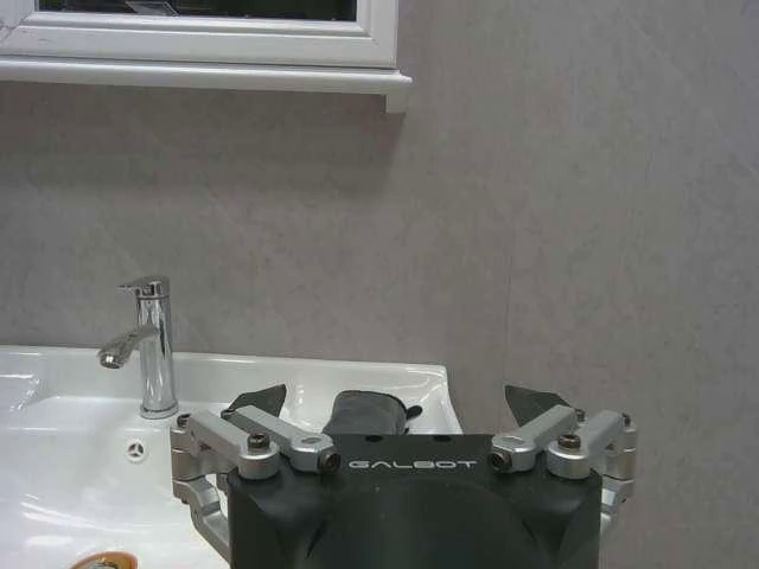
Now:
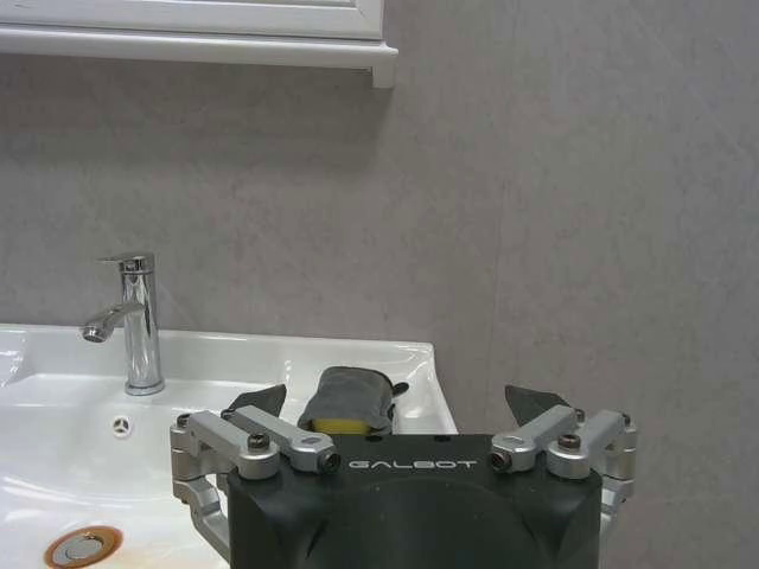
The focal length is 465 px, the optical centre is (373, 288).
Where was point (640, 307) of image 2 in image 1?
[655, 329]
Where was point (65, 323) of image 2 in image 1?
[81, 345]
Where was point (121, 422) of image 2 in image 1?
[136, 446]
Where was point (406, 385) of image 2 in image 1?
[419, 409]
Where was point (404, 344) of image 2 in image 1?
[418, 367]
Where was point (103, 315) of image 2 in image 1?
[120, 341]
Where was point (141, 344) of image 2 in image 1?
[156, 365]
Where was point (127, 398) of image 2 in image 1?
[142, 422]
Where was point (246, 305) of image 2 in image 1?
[259, 327]
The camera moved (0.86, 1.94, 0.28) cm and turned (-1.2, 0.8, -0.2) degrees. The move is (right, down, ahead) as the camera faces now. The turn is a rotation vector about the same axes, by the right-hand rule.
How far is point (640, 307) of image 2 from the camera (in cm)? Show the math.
Same point in image 1: (655, 329)
Lens distortion: small
With the camera's turn undone = (655, 329) rotated by (1.2, -0.8, 0.2) degrees = (646, 320)
Parallax in y = 320 - 307 = 13 px
Pixels from centre = 320 - 288 = 32 px
Depth = (focal length × move down - pixels from centre × move ahead) / parallax = (465 × 1.94 - 32 × 0.28) / 13 = (902.1 - 8.96) / 13 = 893.14 / 13 = 68.7 cm
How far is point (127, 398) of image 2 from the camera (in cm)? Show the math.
Same point in image 1: (142, 422)
Lens distortion: small
With the camera's turn undone = (142, 422) rotated by (1.2, -0.8, 0.2) degrees = (135, 412)
Parallax in y = 412 - 398 = 14 px
Pixels from centre = 412 - 288 = 124 px
Depth = (focal length × move down - pixels from centre × move ahead) / parallax = (465 × 1.94 - 124 × 0.28) / 14 = (902.1 - 34.72) / 14 = 867.38 / 14 = 62.0 cm
